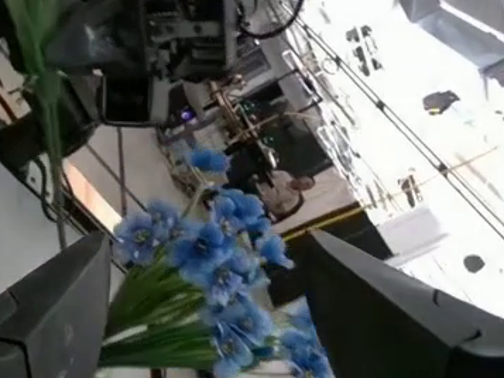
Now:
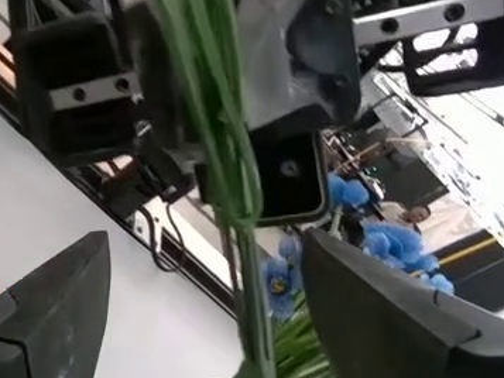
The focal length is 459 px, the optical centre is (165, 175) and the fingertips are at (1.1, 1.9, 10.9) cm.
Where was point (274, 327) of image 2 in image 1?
[134, 272]
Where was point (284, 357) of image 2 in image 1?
[145, 299]
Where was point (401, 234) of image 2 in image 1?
[244, 199]
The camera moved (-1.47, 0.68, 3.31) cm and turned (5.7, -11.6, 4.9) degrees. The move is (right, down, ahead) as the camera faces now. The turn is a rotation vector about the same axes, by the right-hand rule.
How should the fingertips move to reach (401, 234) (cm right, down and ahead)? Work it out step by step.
Match in image 1: (244, 199)
Lens distortion: small
Without the rotation = (244, 199) rotated by (-5.7, 11.6, -4.9) degrees = (350, 237)
Shift in x = 350 - 401 = -51 px
Pixels from centre = 350 - 165 = 185 px
Depth = (focal length * move right - pixels from centre * move ahead) / shift = (459 * (-1.47) - 185 * 3.31) / (-51) = (-674.73 - 612.35) / (-51) = -1287.08 / (-51) = 25.2 cm
Right of the camera ≈ 13.1 cm
Down from the camera ≈ 3.3 cm
From the fingertips = (right, down, depth) - fingertips = (13.1, 3.3, 25.2) - (1.1, 1.9, 10.9) = (12.0, 1.4, 14.3) cm
Would the fingertips close on that exact spot? no
